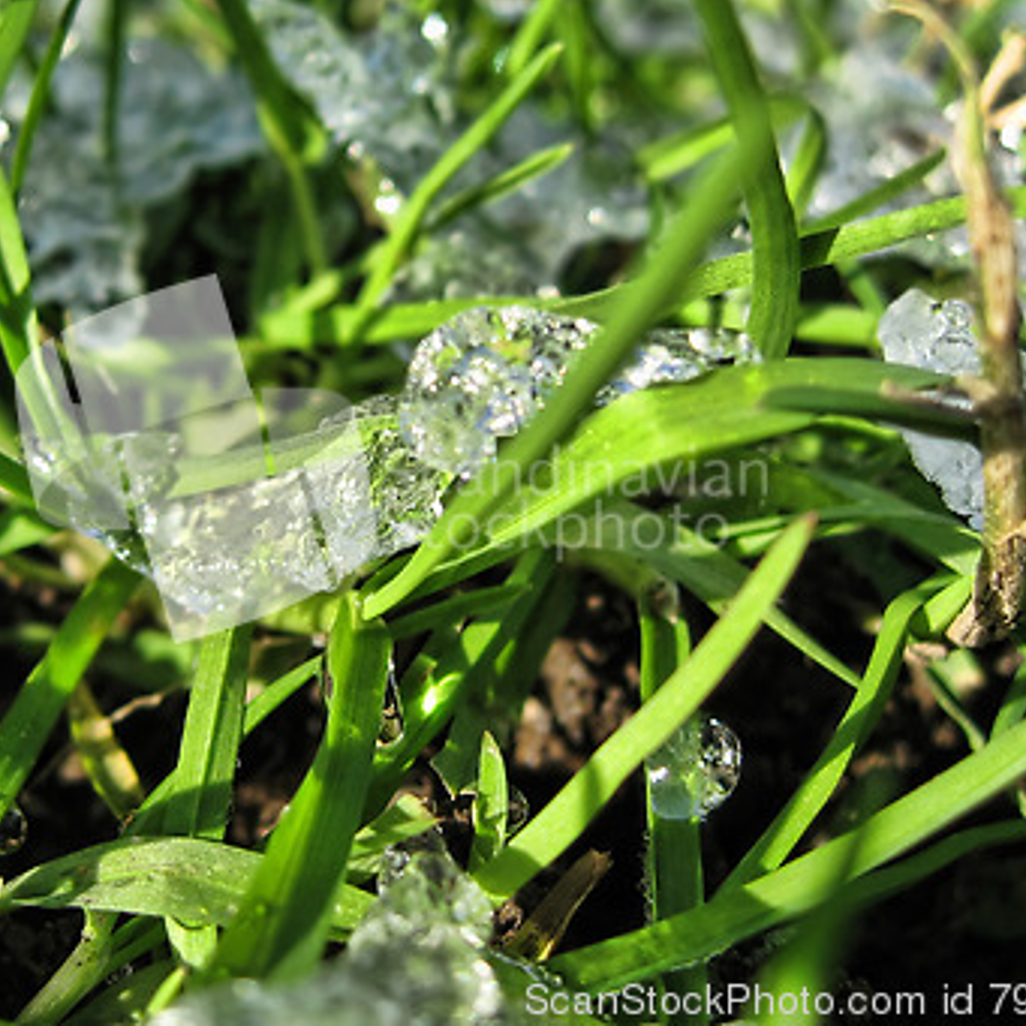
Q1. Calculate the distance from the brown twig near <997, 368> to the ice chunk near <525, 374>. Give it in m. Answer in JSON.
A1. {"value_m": 0.031}

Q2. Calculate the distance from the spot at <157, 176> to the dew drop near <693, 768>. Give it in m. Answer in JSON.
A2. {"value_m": 0.080}

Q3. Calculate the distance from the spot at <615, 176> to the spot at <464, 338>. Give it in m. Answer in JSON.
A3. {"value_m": 0.049}

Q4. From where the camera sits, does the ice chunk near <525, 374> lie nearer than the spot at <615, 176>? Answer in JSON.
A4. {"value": true}

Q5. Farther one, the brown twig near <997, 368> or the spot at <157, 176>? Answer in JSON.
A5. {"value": "spot at <157, 176>"}

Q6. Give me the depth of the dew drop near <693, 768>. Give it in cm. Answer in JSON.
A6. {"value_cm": 13.1}

